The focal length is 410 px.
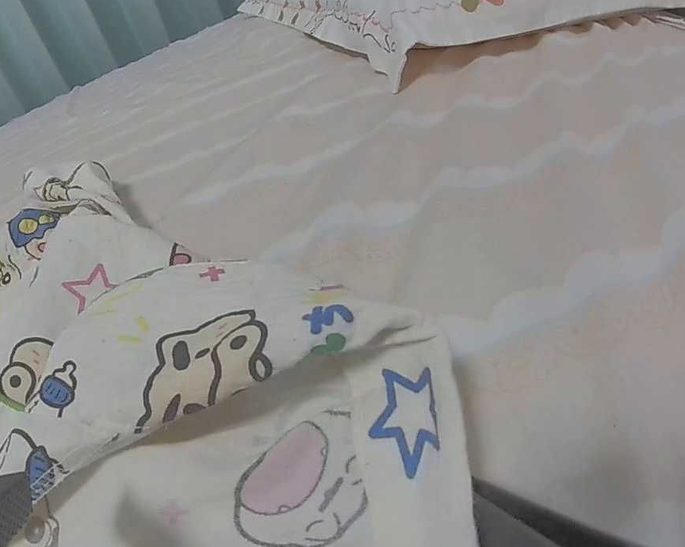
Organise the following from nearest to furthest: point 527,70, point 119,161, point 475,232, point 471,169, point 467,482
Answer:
point 467,482, point 475,232, point 471,169, point 527,70, point 119,161

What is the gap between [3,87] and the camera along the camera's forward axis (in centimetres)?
100.7

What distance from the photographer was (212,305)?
122 millimetres

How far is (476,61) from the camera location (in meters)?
0.314

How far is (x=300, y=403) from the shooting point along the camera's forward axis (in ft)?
0.380

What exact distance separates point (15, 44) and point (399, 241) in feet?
4.989

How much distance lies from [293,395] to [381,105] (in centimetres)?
22.8

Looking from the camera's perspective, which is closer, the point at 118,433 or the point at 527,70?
the point at 118,433

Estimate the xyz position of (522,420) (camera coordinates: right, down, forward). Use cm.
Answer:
(5.1, 3.9, 11.0)

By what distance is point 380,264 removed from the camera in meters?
0.164

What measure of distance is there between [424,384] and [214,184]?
0.623ft

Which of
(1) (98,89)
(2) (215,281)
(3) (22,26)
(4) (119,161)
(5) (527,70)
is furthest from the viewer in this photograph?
(3) (22,26)

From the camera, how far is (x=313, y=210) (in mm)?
199

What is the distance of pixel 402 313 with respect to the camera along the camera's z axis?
104 mm

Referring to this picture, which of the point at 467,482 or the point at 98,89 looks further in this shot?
the point at 98,89

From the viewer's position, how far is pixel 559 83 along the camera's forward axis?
10.30 inches

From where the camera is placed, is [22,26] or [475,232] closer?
[475,232]

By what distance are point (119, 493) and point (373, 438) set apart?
0.245ft

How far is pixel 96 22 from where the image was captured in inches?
40.62

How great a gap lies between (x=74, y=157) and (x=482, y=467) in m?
0.465

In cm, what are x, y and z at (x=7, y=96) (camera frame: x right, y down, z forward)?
(-111.9, -64.6, 103.1)

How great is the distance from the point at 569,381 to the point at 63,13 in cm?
153.3

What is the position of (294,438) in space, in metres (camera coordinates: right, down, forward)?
(-0.012, 0.047, 0.112)
